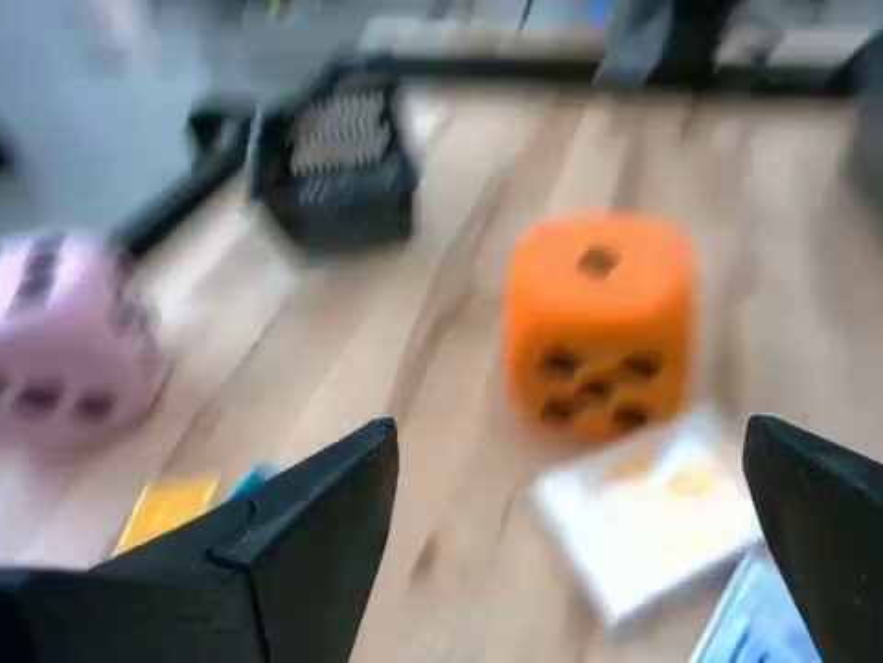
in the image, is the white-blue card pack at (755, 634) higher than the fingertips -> nope
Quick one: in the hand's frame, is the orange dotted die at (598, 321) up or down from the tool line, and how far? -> down by 2.0 cm
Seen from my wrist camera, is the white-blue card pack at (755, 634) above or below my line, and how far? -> down by 11.2 cm
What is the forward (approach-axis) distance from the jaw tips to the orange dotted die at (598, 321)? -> 13.0 cm
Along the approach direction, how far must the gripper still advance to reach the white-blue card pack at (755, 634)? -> 6.2 cm
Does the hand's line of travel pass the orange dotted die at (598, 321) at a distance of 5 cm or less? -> yep
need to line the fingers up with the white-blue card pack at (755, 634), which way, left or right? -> right
